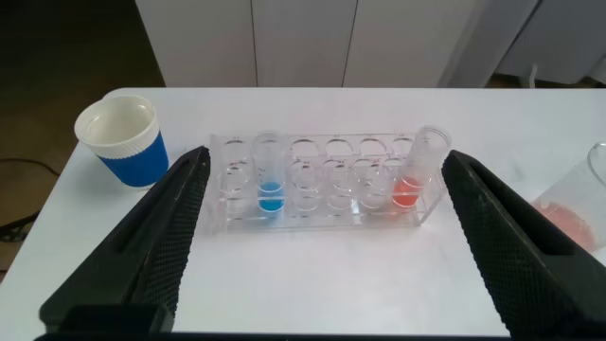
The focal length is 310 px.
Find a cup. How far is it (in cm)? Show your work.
Position in the image: (116, 127)
Endpoints: (104, 163), (155, 110)
Apparent size = sqrt((155 - 104)^2 + (163 - 110)^2) = 74 px
Physical size: about 7.5 cm
Depth = focal length * physical size / apparent size = 310 * 7.5 / 74 = 31.4 cm
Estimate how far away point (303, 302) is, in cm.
29.7
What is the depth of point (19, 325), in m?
0.278
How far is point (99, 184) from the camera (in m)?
0.371
